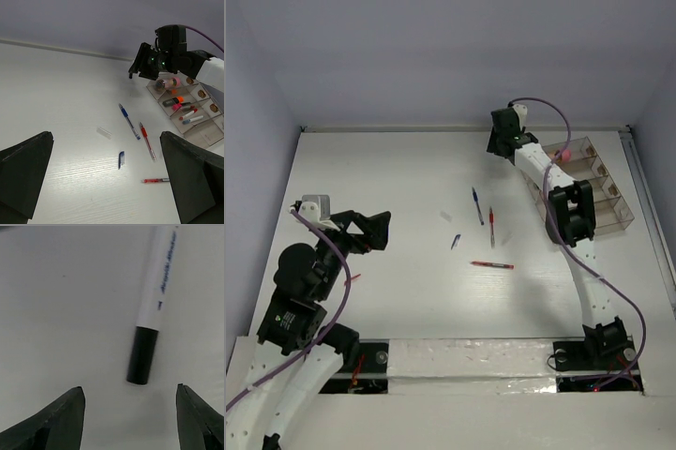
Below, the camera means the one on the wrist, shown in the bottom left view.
How long is the black cap @ column 142, row 355 from one end to the other? No need to be exact. Write numbers in words.
Answer: Three centimetres
Give me the width of the black cap @ column 142, row 355, please. No need to be exact. Write numbers in words.
Answer: One centimetre
Estimate how far from the lens the black cap @ column 142, row 355 is. No need to be exact. Write numbers in words.
Answer: Eighteen centimetres
